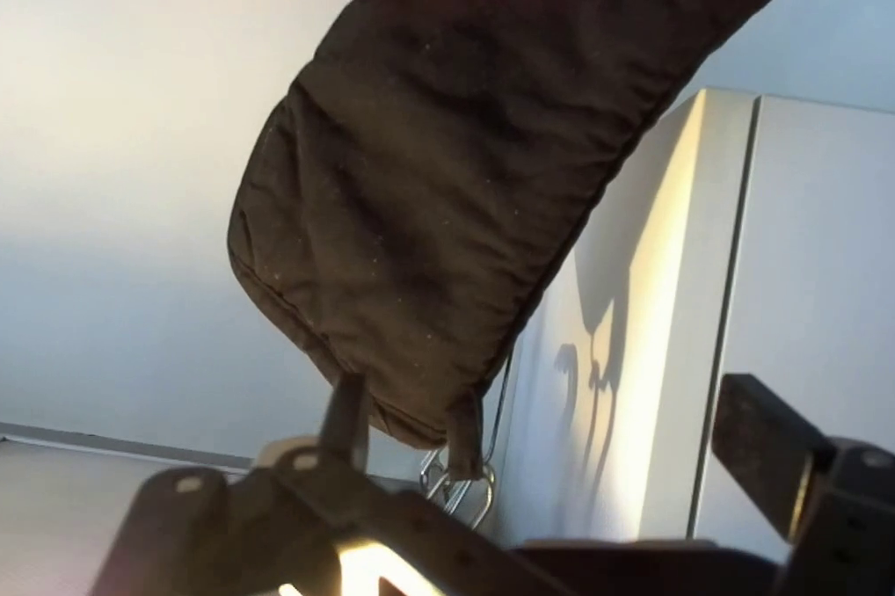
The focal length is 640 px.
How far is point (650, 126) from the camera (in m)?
0.23
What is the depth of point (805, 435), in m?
0.13
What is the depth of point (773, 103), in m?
0.24
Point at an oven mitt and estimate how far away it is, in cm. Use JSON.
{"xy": [467, 111], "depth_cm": 24.3}
